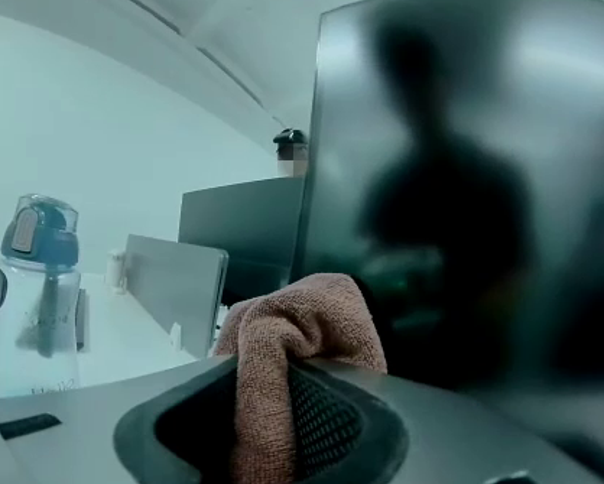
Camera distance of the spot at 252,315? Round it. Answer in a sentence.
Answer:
The spot at 252,315 has a depth from the camera of 9 centimeters.
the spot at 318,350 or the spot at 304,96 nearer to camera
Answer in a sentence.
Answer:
From the camera's viewpoint, the closer of the spot at 318,350 and the spot at 304,96 is the spot at 318,350.
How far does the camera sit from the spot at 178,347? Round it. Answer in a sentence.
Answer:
The depth at the spot at 178,347 is 43 centimeters.
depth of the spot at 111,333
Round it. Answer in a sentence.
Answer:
The distance between the lens and the spot at 111,333 is 38 centimeters.
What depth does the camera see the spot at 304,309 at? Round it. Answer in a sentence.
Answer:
The estimated depth of the spot at 304,309 from the camera is 9 centimeters.
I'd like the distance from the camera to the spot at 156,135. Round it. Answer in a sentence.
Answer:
Looking through the camera, the spot at 156,135 is about 161 centimeters away.
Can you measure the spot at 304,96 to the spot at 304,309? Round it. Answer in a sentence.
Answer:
The distance from the spot at 304,96 to the spot at 304,309 is 323 centimeters.
